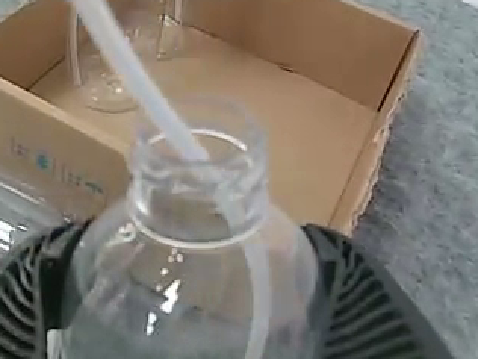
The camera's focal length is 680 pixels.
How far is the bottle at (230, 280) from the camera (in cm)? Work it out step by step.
Actual size ≈ 4.1 cm
Endpoints: (67, 280), (318, 280)
Size in the image = 318 − 67 = 251 px
Depth = focal length × actual size / size in the image = 680 × 4.1 / 251 = 11.1 cm
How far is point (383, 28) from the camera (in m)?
0.35
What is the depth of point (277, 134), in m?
0.35
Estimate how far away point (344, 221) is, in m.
0.25
